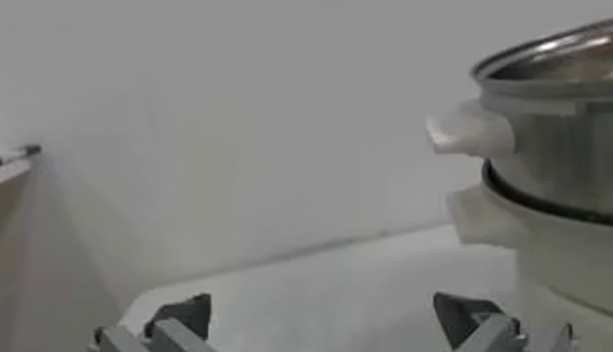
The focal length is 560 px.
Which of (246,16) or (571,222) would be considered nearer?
(571,222)

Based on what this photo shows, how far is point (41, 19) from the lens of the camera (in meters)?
0.66

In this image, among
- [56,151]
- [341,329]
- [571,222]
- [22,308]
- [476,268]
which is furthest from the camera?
[22,308]

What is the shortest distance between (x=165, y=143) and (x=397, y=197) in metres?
0.30

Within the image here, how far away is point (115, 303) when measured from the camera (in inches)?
30.02

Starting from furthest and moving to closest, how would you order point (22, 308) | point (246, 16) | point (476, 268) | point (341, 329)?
point (22, 308) → point (246, 16) → point (476, 268) → point (341, 329)

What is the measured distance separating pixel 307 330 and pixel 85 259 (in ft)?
1.20

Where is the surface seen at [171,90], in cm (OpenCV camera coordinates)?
(-16.6, -10.5, 68.0)

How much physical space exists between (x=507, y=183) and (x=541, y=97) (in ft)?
0.25

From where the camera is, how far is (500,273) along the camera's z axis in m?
0.56

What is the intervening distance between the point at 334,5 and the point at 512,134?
386mm

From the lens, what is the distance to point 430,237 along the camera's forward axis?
683 mm

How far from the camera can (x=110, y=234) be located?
73.5cm

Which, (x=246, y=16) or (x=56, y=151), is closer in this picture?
(x=246, y=16)

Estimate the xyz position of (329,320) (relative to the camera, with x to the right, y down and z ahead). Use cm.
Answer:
(2.2, 14.3, 55.0)

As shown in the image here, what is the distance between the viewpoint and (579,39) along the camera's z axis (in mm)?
442

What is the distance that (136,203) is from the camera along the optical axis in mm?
721

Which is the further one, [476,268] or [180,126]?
[180,126]

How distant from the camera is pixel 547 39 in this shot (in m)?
0.44

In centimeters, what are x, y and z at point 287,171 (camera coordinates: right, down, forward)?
(-2.5, -0.5, 70.3)

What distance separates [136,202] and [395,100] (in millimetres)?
355

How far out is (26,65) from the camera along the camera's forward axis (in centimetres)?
67.8

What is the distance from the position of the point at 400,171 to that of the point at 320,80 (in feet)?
0.49
